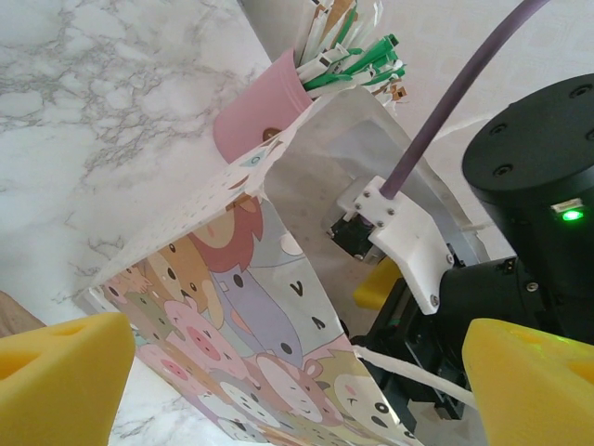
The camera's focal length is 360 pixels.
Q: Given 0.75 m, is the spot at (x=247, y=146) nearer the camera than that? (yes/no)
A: yes
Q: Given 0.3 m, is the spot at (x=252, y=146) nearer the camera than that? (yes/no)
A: no
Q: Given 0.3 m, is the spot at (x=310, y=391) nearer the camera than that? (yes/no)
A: yes
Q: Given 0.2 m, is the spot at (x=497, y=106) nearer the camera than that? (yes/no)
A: no
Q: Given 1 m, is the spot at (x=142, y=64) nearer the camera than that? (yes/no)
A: yes
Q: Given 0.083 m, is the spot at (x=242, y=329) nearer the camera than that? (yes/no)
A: no
